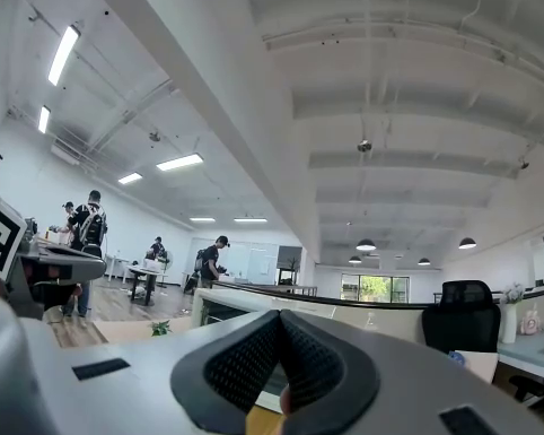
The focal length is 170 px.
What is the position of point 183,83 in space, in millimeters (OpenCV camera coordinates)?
(-587, -885, 905)

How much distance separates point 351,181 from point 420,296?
15.448ft

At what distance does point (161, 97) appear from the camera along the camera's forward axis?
2212 millimetres

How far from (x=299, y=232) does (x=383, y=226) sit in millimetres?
3463

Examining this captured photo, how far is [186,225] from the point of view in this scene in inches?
243.47

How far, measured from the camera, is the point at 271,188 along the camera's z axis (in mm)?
2065

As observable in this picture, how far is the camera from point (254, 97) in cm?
147.8

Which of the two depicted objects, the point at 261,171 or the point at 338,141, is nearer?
the point at 261,171

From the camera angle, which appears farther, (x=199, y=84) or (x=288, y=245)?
(x=288, y=245)

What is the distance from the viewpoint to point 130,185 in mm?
4661

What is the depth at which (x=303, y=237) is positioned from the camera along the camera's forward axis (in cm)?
379.9

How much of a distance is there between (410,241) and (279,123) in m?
6.094

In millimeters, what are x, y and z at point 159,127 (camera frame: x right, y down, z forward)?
(-2174, -1764, 2810)

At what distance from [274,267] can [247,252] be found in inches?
43.01

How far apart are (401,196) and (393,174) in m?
0.988

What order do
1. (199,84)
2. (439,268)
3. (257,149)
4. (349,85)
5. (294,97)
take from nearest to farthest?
(199,84) → (257,149) → (349,85) → (294,97) → (439,268)

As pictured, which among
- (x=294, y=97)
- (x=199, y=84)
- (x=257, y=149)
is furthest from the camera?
(x=294, y=97)

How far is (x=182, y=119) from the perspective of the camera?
2670 millimetres

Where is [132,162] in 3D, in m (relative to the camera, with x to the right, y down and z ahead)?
(-3.738, -1.527, 3.821)

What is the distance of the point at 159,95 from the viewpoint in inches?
85.31

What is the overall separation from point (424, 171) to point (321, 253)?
4058 mm

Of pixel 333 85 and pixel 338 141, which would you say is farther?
pixel 338 141

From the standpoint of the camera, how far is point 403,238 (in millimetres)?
5083
